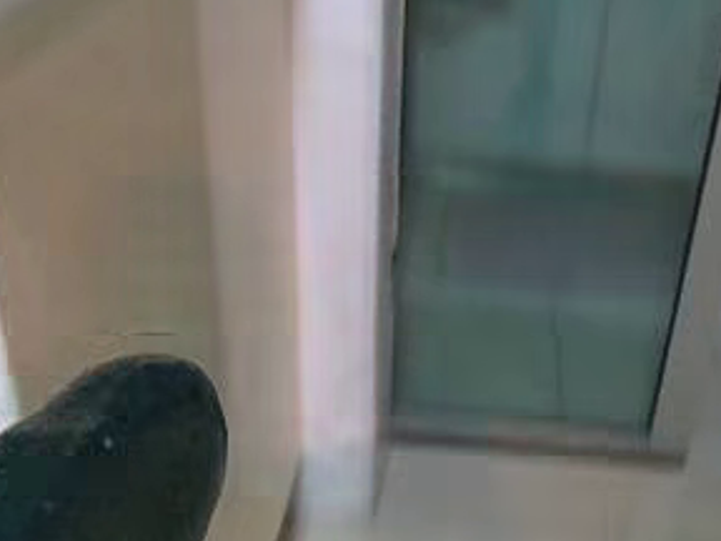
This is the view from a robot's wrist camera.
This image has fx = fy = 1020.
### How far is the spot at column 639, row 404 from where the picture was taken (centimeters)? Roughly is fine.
126 cm

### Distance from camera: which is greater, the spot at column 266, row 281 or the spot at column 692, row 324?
the spot at column 692, row 324

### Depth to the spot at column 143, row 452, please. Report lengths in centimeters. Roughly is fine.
8 cm

